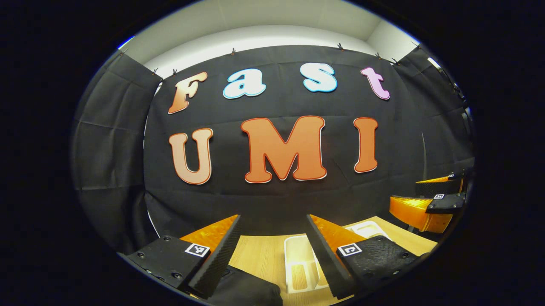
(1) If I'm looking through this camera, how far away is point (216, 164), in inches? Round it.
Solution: 24 in.
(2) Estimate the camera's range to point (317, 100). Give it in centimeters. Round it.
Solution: 57 cm.
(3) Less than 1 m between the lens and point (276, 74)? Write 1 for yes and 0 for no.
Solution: 1
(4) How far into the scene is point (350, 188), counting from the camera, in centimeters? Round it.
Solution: 59 cm.
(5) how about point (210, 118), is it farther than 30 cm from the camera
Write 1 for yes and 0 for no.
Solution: 1
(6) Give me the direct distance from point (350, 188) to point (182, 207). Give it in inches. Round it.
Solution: 39 in.
